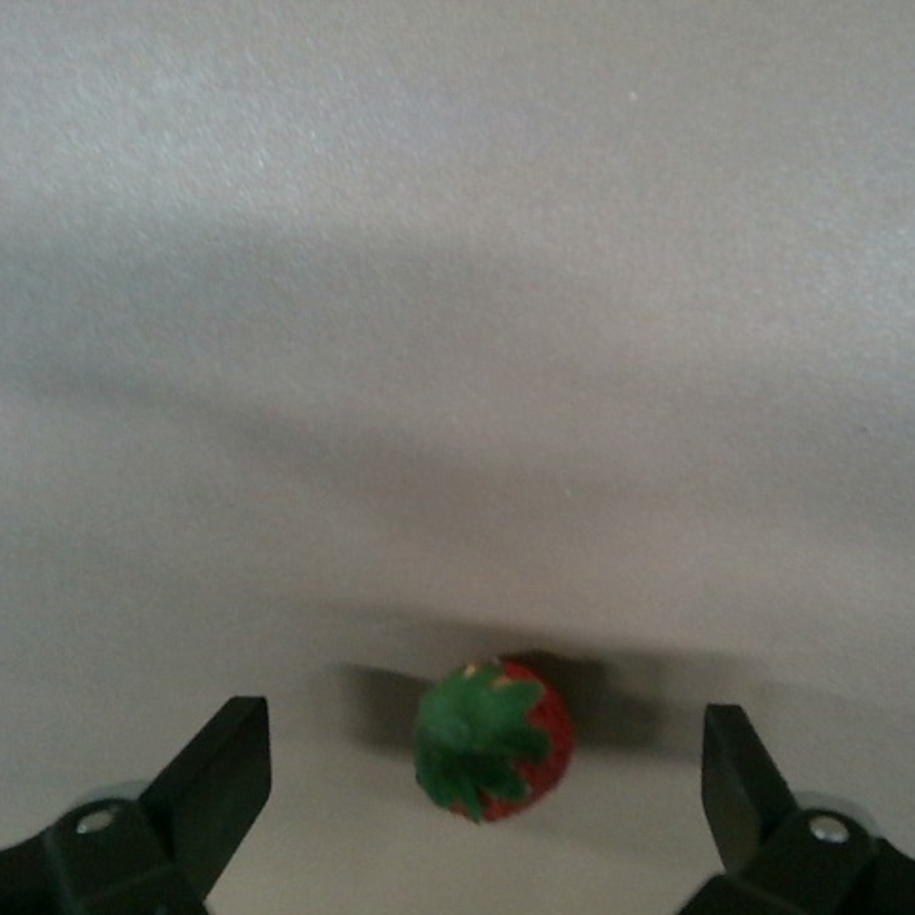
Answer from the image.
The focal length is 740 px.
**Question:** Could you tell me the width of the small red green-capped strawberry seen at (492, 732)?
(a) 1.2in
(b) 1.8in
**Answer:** (a)

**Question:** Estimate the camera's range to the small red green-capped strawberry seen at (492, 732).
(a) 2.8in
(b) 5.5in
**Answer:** (b)

